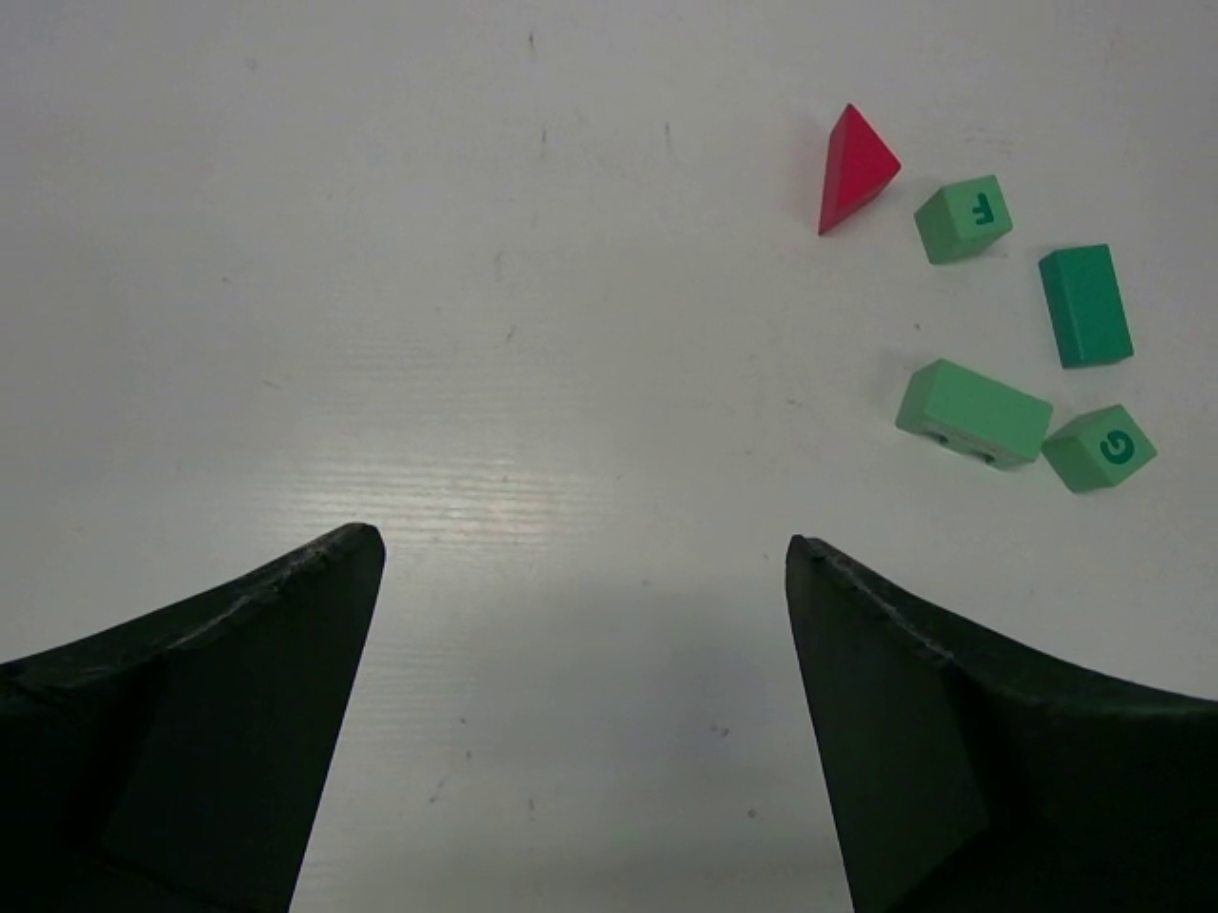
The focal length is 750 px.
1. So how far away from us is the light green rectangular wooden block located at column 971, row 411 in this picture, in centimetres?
34.2 cm
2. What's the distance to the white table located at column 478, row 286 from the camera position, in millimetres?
365 mm
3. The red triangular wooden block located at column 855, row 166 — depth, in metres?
0.357 m
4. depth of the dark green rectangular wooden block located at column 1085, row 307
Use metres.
0.370 m
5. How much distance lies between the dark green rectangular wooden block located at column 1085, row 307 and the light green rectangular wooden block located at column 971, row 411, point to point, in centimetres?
9.5 cm
